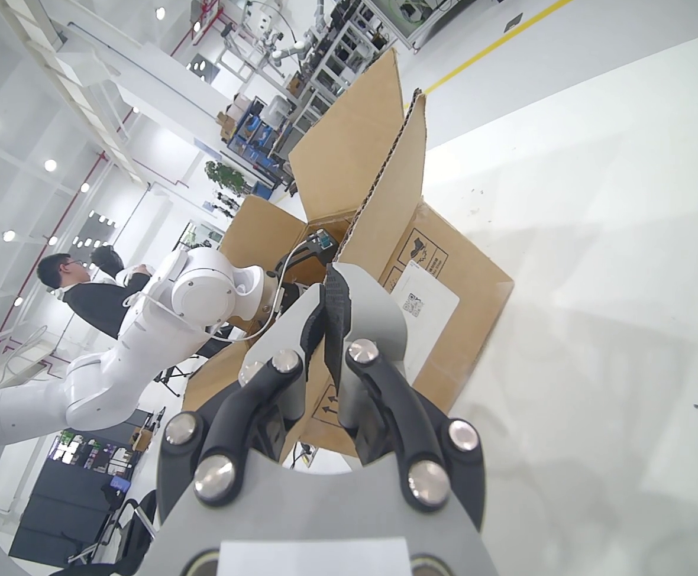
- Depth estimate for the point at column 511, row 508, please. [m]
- 0.224 metres
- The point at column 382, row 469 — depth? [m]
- 0.061 metres
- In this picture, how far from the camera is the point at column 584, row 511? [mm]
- 188 millimetres
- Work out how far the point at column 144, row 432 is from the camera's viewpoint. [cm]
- 442.4 centimetres
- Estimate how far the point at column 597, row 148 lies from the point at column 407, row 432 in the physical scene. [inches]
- 15.7 inches
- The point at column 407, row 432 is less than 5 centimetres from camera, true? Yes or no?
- no
